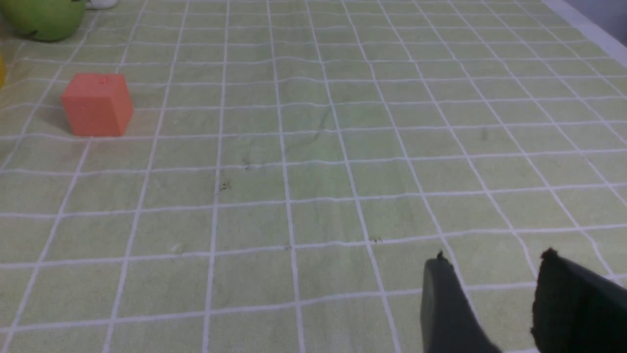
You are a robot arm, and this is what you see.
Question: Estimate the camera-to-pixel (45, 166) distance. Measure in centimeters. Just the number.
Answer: 32.3

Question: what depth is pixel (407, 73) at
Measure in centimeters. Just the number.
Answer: 43.6

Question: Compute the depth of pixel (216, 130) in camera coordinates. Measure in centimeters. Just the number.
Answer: 36.3

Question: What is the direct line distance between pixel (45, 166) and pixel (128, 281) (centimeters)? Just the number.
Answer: 13.2

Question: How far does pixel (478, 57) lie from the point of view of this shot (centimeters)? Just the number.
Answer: 46.5

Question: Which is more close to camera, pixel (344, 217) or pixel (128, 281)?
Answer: pixel (128, 281)

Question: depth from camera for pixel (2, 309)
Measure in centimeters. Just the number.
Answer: 23.7

